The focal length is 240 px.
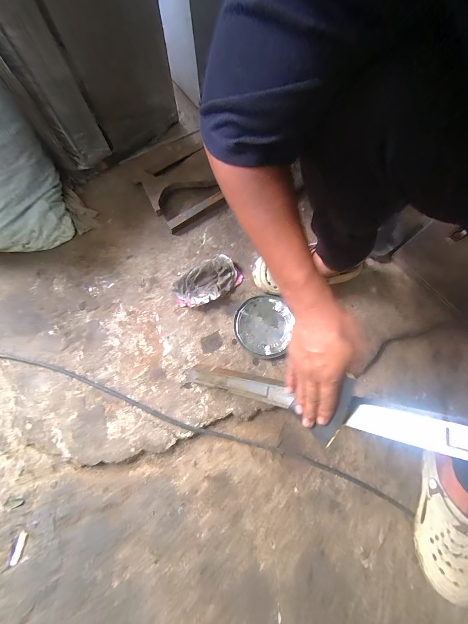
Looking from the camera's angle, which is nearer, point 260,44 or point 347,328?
point 260,44

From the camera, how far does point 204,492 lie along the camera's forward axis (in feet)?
1.699

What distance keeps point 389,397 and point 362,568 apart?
1.108 feet

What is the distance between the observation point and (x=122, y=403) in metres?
0.552

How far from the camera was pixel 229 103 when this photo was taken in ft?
0.663

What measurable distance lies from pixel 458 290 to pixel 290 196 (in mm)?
610

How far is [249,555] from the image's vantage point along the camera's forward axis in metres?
0.485

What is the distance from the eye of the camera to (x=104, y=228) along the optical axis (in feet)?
2.312

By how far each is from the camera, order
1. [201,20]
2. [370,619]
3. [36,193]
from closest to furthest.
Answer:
[370,619], [201,20], [36,193]

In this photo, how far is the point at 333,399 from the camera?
0.952 feet

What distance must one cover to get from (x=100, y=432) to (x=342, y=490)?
54.2 cm

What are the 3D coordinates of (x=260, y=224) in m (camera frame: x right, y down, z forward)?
(0.028, -0.094, 0.260)

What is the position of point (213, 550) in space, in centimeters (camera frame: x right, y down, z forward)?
(-4.1, 48.3, 49.0)

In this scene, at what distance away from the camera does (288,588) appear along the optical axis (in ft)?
1.546

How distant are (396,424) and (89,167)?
37.43 inches

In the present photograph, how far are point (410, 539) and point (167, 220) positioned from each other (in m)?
0.939

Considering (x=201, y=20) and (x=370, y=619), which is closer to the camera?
(x=370, y=619)

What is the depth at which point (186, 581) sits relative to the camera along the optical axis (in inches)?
18.76

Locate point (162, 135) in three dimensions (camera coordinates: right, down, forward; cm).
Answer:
(-24.0, -59.1, 80.8)

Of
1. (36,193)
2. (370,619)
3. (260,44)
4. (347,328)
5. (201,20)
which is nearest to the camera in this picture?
(260,44)

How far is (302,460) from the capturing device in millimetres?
533

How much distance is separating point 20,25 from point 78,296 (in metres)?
0.527

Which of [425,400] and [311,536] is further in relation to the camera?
[425,400]
